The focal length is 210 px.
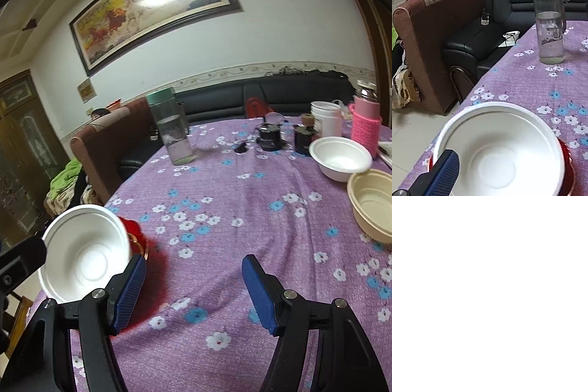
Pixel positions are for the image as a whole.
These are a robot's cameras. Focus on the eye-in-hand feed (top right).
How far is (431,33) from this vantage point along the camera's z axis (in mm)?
1332

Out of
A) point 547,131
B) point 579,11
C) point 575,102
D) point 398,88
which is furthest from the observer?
point 398,88

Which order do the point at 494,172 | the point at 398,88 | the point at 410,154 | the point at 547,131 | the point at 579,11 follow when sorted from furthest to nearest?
1. the point at 398,88
2. the point at 410,154
3. the point at 579,11
4. the point at 494,172
5. the point at 547,131

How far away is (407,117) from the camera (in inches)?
70.78

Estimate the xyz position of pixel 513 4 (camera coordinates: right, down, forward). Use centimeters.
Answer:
(16.5, -76.7, 156.2)

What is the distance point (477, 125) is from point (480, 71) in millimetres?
1127

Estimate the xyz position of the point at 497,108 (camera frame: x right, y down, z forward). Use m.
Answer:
(0.009, 0.013, 0.264)

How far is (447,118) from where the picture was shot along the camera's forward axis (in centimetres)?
164.8

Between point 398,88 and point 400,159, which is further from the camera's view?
point 398,88

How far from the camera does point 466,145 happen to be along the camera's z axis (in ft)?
0.865

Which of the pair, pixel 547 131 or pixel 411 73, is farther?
pixel 411 73

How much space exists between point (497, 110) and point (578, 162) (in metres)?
0.146

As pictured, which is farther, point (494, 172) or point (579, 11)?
point (579, 11)

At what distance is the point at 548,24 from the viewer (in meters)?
0.447

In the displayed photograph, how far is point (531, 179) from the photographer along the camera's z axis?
24.2 centimetres

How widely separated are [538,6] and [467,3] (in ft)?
4.330

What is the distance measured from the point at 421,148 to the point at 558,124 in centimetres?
133.3

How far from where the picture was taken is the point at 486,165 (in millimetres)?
270

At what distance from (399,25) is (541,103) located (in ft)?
3.903

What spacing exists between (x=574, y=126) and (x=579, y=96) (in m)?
0.081

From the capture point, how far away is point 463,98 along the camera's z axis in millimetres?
1664

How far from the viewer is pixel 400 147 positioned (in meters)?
1.518

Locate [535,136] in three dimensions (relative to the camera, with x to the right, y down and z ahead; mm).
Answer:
(57, 49, 257)
